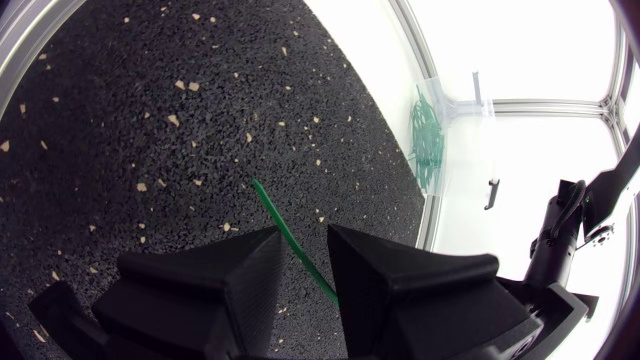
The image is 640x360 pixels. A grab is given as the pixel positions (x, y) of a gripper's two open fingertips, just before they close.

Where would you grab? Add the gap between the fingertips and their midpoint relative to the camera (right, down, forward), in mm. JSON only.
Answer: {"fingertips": [[241, 213], [280, 185]], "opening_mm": 36, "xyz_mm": [-32, 20, 146]}

